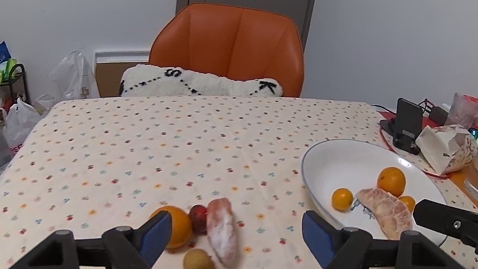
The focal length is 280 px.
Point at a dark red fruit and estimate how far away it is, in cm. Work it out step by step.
Pixel: (197, 218)
Endpoints: (196, 235), (198, 204)
Apparent size = √((198 - 196)² + (235 - 204)²) = 31 px
Actual size ≈ 3.0 cm
Depth = focal length · actual size / apparent size = 280 · 3.0 / 31 = 27.1 cm
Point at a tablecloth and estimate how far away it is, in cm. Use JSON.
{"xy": [166, 147], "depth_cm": 38.0}
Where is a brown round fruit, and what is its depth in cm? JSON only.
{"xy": [198, 264], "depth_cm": 20.7}
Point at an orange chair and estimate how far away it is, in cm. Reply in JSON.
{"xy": [230, 50], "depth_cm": 85.6}
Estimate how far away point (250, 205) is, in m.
0.307
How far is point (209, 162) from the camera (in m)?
0.364
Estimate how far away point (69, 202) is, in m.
0.261
